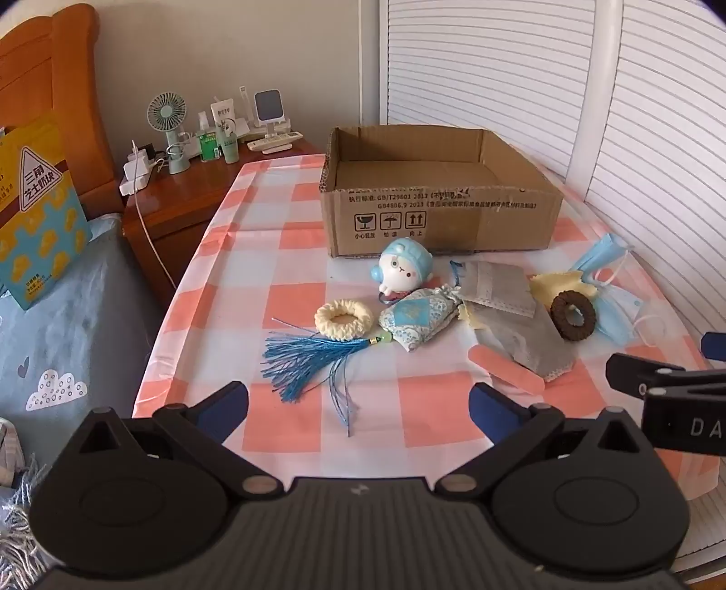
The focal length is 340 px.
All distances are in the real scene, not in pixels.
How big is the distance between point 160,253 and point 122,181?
0.840 feet

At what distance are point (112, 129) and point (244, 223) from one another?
742 millimetres

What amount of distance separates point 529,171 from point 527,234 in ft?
0.330

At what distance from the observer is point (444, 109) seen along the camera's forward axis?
0.768m

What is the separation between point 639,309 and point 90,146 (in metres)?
1.018

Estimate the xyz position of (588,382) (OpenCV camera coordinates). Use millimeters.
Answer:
(190, 64, 227)

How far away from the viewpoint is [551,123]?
509mm

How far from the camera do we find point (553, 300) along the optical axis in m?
0.270

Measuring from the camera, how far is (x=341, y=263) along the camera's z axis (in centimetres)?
34.6

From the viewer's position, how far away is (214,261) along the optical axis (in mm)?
348

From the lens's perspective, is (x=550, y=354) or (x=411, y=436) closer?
(x=411, y=436)

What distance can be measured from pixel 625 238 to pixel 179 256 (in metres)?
0.861

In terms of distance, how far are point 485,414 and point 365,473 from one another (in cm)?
10.9

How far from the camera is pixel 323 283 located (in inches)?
12.79

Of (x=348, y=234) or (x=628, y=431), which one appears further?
(x=348, y=234)

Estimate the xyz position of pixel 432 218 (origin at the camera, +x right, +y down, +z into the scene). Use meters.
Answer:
(0.071, -0.083, 0.315)

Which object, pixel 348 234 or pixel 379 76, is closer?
pixel 348 234

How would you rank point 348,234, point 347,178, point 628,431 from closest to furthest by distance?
point 628,431
point 348,234
point 347,178

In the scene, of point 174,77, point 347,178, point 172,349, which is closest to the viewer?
point 172,349

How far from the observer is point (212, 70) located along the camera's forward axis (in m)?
0.726

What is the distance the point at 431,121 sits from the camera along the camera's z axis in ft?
2.747

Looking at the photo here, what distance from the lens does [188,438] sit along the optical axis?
0.072 meters

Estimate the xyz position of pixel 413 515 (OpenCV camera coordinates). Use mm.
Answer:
(10, 37, 51)
